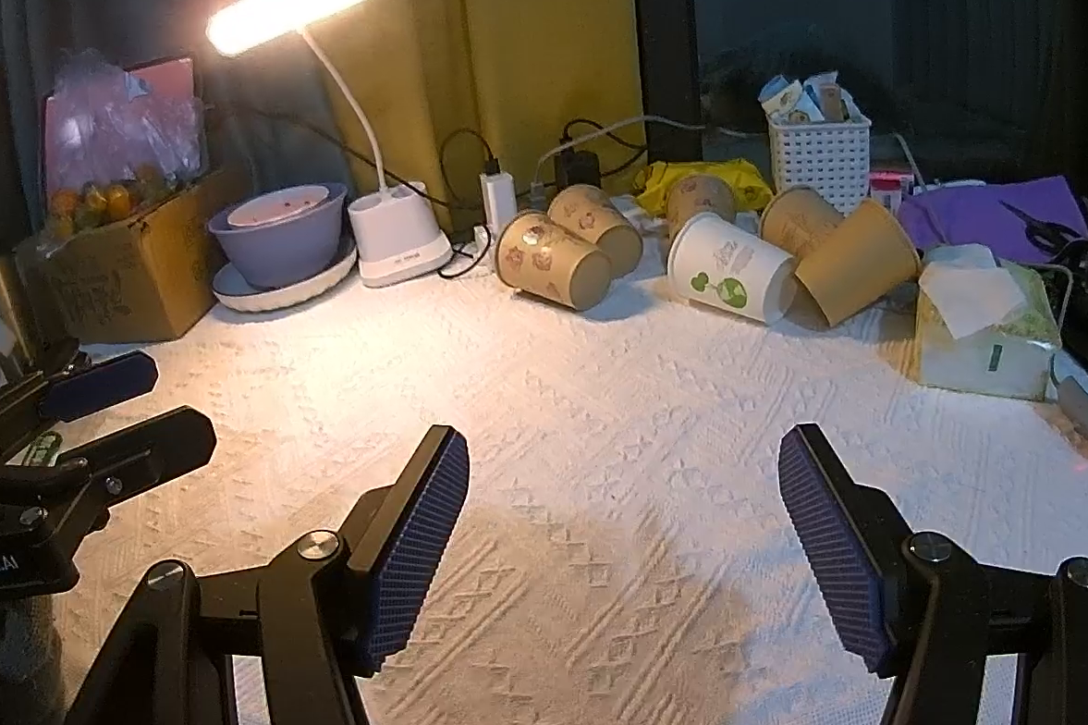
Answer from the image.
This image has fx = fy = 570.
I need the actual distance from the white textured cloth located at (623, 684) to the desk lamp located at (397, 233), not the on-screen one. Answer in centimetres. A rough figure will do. 50 cm
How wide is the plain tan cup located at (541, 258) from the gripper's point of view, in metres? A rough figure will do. 0.06 m
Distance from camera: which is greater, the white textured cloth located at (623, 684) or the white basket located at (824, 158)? The white basket
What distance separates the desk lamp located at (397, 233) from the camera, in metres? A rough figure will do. 0.57 m
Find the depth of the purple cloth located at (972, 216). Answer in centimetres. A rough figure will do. 47 cm
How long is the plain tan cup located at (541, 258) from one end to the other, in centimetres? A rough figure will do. 10 cm
